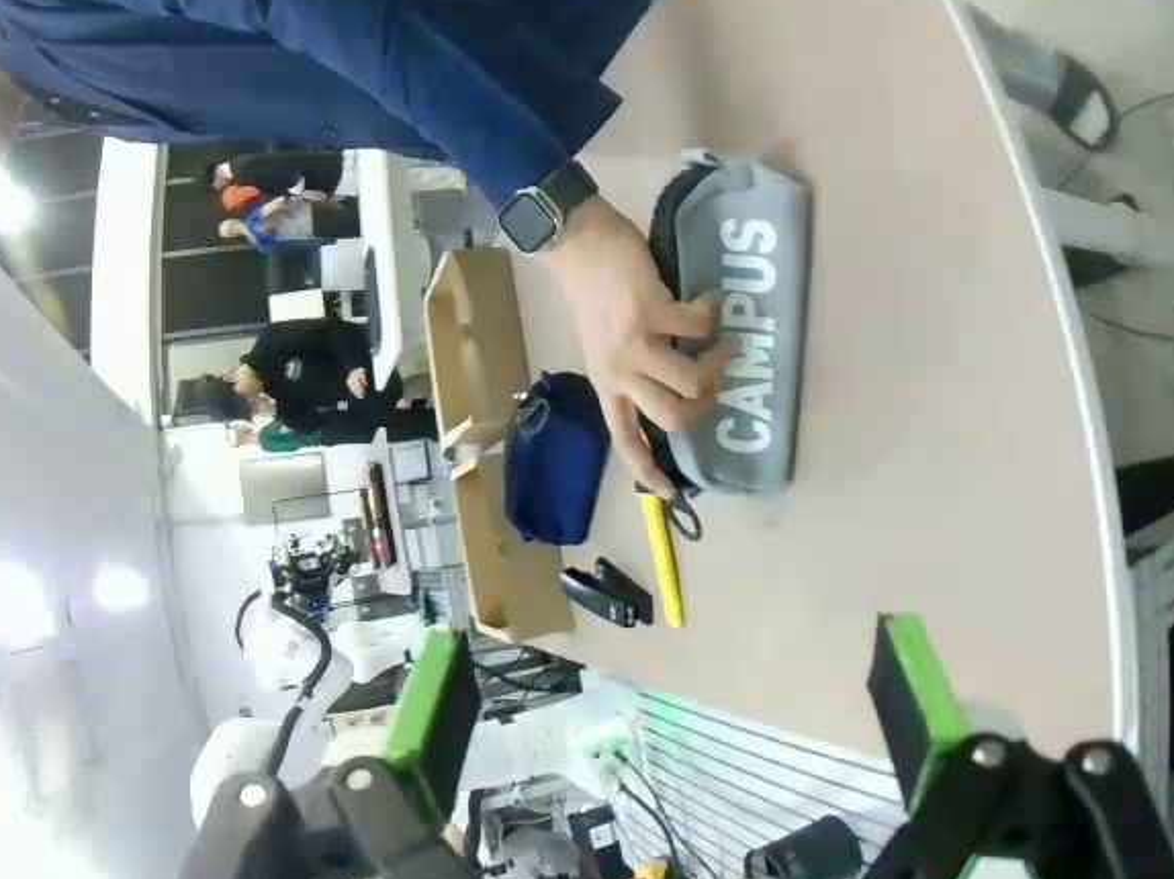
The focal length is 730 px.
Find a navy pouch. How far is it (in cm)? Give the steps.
Location: (555, 463)
Opposite edges: (503, 444), (604, 471)
Apparent size = √((604 − 503)² + (471 − 444)²) = 105 px
Actual size ≈ 10.8 cm
Depth = focal length × actual size / apparent size = 730 × 10.8 / 105 = 75.1 cm
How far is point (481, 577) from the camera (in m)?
1.06
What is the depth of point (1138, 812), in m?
0.07
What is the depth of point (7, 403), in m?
2.54
